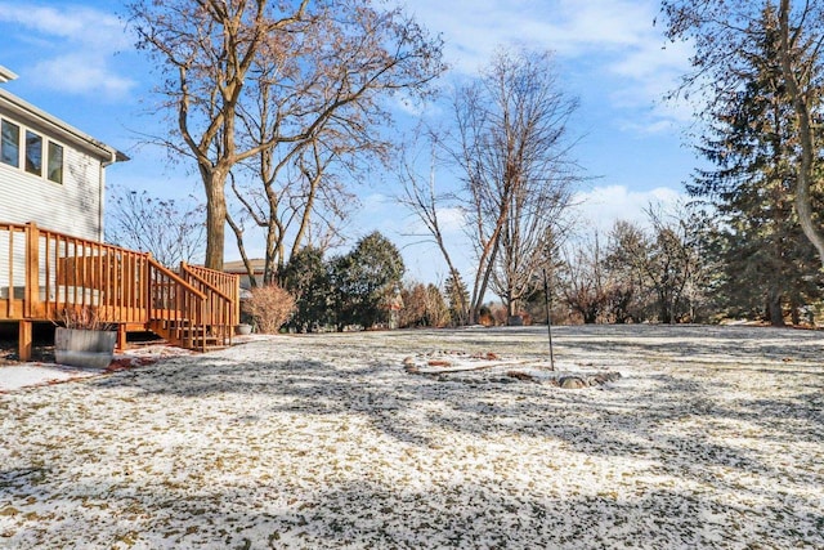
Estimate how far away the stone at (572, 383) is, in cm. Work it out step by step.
Endpoints: (557, 383), (586, 383)
True size ~ 31.1 cm
Size in pixels = 586 - 557 = 29 px
Focal length ~ 490 px
Distance = focal length * true size / size in pixels = 490 * 31.1 / 29 = 525.5 cm
